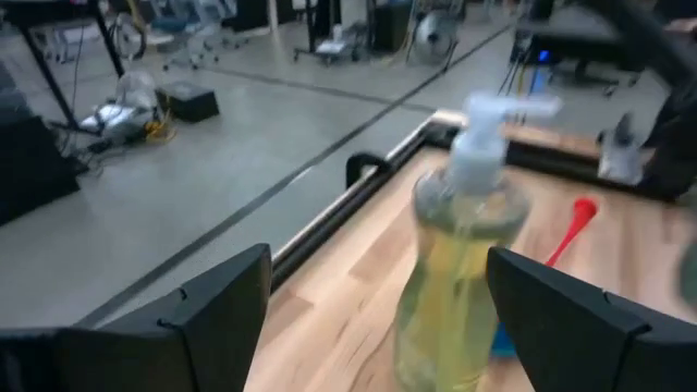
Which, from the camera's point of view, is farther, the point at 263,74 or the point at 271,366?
the point at 263,74

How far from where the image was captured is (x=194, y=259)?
161.6cm

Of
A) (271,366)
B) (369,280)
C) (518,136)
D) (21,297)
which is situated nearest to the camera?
(271,366)

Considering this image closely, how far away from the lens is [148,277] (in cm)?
153.8

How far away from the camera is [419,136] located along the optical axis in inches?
25.57

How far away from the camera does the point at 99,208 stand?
194.7 centimetres

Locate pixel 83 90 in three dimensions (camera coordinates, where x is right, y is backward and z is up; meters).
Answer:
(-2.251, -2.928, 0.909)

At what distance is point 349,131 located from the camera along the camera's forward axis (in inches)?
104.16

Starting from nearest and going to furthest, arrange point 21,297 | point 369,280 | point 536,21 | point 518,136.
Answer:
point 369,280, point 518,136, point 536,21, point 21,297

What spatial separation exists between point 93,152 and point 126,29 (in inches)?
38.40

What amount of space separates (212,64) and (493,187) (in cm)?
459.8

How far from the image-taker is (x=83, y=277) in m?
1.538

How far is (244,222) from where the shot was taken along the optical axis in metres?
1.817

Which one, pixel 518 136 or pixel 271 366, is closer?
pixel 271 366

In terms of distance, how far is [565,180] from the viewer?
545mm

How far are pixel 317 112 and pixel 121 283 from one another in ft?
6.390

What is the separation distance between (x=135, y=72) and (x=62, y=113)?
57.7 centimetres

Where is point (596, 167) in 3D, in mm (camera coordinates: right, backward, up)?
(384, -549, 50)

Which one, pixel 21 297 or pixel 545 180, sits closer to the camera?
pixel 545 180

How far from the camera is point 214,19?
4.254 meters

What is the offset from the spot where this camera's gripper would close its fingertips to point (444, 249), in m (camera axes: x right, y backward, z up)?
(0.041, -0.084, -0.009)

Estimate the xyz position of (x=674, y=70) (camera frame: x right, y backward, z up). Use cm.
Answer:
(41.4, -44.8, 16.5)

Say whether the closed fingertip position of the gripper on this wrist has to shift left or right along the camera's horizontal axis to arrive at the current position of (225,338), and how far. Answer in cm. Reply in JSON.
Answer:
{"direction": "left", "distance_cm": 3.7}

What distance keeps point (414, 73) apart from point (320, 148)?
5.864 feet

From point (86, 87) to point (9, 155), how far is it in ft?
5.227

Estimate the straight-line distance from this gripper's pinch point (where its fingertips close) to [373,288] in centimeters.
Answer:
28.6

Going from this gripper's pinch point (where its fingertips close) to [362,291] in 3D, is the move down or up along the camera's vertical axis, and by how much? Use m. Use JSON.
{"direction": "down", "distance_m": 0.081}
